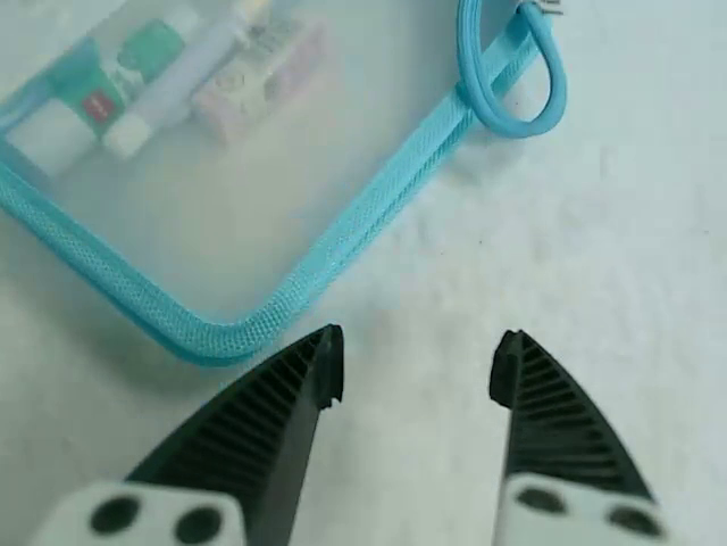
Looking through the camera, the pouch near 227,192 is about 21 centimeters away.
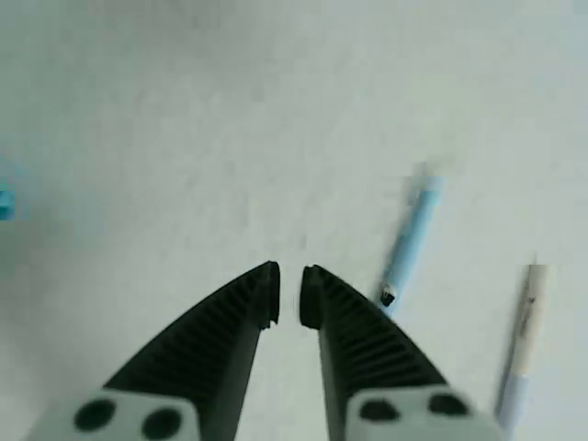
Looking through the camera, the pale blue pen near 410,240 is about 26 centimeters away.
